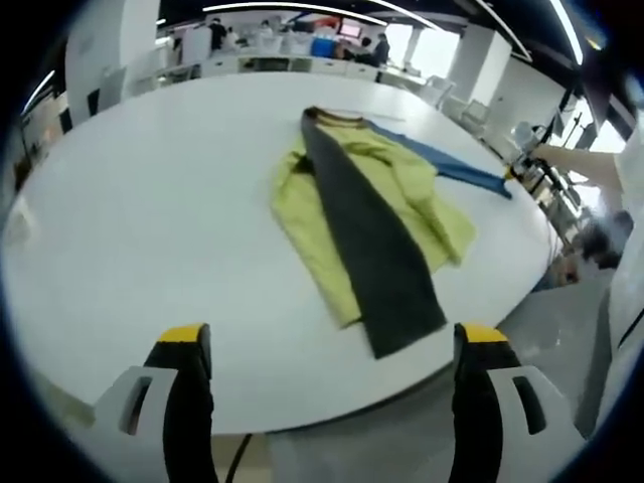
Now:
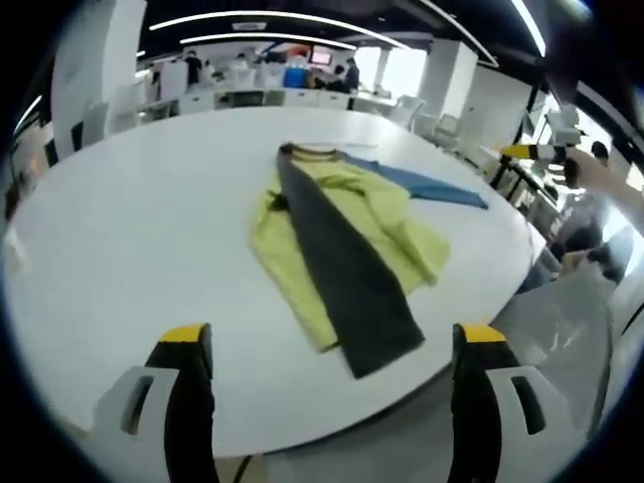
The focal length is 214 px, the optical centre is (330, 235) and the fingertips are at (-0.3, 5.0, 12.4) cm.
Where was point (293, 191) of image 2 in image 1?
[318, 155]
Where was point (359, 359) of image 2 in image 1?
[381, 337]
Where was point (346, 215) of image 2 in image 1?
[373, 184]
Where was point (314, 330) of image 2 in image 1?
[336, 304]
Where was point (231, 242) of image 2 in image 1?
[250, 203]
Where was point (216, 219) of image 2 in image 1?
[235, 179]
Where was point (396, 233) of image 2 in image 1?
[423, 208]
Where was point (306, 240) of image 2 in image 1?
[331, 206]
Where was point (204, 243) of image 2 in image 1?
[221, 203]
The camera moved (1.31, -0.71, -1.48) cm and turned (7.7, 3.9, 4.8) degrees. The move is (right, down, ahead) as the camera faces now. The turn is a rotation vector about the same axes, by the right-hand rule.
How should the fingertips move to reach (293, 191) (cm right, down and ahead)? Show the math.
Same point in image 1: (318, 155)
Lens distortion: small
Without the rotation = (318, 155) rotated by (-7.7, -3.9, -4.8) degrees = (299, 188)
Parallax in x = 299 - 293 = 6 px, too small to triangulate
Depth by eye ≈ 32.7 cm
Right of the camera ≈ -5.8 cm
Down from the camera ≈ -6.9 cm
Offset = (right, down, depth) - fingertips = (-5.8, -6.9, 32.7) - (-0.3, 5.0, 12.4) = (-5.5, -11.9, 20.3) cm
Between the fingers? no
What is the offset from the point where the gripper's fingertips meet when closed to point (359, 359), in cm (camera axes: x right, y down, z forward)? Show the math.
Same point in image 1: (381, 337)
Lens distortion: too large to triangulate
Depth by eye ≈ 17.2 cm
Right of the camera ≈ 2.7 cm
Down from the camera ≈ 11.4 cm
Offset = (right, down, depth) - fingertips = (2.7, 11.4, 17.2) - (-0.3, 5.0, 12.4) = (3.0, 6.4, 4.8) cm
Between the fingers? no
